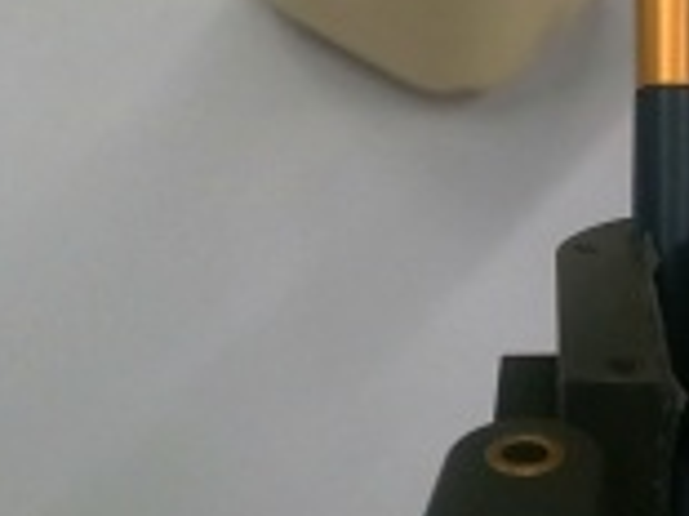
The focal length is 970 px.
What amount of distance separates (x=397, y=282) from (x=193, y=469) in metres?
0.059

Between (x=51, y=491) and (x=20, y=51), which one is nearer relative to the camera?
(x=51, y=491)

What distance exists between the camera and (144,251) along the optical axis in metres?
0.230

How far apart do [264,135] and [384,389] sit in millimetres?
75

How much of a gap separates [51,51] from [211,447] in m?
0.117

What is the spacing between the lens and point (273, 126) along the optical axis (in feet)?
0.813

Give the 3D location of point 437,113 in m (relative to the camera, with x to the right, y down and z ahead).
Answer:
(0.024, -0.037, 0.248)

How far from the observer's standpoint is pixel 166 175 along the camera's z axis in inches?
9.50

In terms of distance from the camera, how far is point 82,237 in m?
0.233

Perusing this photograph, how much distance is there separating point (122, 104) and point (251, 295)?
0.064 m

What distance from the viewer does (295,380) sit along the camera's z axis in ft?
0.687

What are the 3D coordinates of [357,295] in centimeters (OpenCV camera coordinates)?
(0.4, 0.9, 22.0)

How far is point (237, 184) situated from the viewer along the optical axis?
23.9 centimetres

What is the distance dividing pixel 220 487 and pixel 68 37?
0.129 meters

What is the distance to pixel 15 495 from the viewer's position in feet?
0.657

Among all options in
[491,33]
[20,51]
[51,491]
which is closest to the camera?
[51,491]

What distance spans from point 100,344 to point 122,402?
1.5cm

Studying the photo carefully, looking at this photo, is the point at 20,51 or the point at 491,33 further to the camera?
the point at 20,51

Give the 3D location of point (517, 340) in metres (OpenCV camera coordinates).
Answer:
(0.038, 0.018, 0.211)

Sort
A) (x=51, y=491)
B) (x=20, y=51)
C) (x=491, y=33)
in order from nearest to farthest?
(x=51, y=491) → (x=491, y=33) → (x=20, y=51)

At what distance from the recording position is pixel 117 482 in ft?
0.656

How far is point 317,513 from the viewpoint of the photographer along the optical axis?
19.3cm
